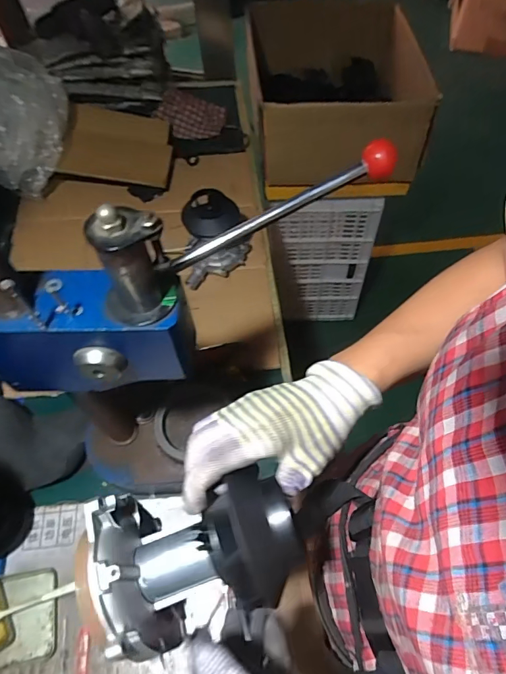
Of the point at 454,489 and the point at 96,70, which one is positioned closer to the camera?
the point at 454,489

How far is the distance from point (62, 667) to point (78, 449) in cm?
29.9

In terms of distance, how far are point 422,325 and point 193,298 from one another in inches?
23.36

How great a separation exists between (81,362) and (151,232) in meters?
0.153

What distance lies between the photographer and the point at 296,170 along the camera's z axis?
114.9 centimetres

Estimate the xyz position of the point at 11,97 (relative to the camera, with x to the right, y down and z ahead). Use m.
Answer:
(-0.466, -0.462, 0.965)

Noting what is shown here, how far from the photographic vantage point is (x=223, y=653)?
10.97 inches

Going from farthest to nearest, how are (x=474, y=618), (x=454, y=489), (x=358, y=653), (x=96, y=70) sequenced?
(x=96, y=70) > (x=358, y=653) > (x=454, y=489) > (x=474, y=618)

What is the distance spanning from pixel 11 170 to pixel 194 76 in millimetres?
658

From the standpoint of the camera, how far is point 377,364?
0.342m

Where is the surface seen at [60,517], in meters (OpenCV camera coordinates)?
(-0.295, 0.283, 0.679)

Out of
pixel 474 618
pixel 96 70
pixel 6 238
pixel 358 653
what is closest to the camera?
pixel 474 618

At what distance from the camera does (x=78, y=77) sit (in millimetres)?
1165

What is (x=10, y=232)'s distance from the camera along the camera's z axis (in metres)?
1.049

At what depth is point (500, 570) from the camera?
16.6 centimetres

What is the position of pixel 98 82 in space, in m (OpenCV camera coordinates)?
(-0.367, -0.611, 1.180)

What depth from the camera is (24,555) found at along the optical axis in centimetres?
65.0

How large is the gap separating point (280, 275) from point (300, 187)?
33.7 cm

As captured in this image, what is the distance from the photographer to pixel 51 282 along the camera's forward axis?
1.398ft

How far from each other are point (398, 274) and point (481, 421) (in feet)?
5.418

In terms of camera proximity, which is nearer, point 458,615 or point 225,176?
point 458,615

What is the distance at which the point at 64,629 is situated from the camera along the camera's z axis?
590mm

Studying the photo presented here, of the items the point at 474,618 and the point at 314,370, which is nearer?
the point at 474,618
